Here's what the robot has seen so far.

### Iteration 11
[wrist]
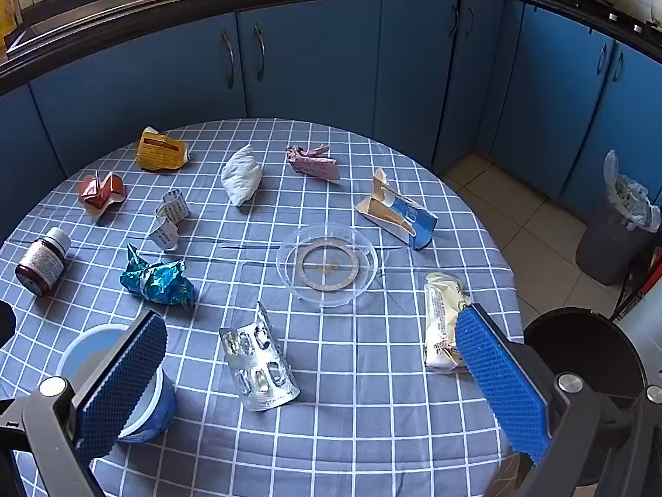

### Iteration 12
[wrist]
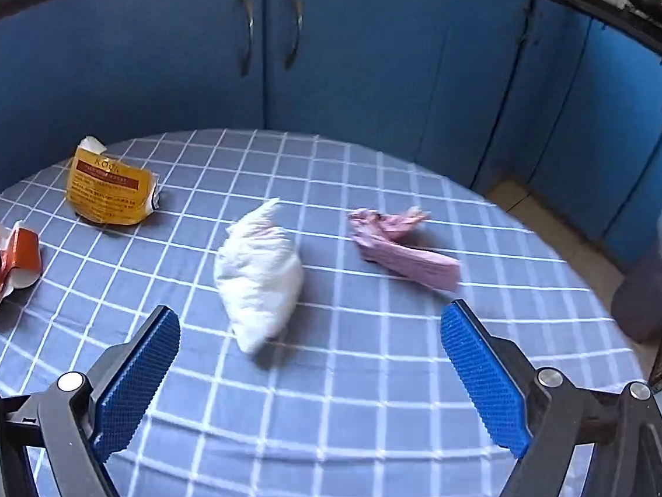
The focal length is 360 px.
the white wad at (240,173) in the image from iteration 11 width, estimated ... 0.050 m
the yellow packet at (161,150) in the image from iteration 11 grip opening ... 0.051 m
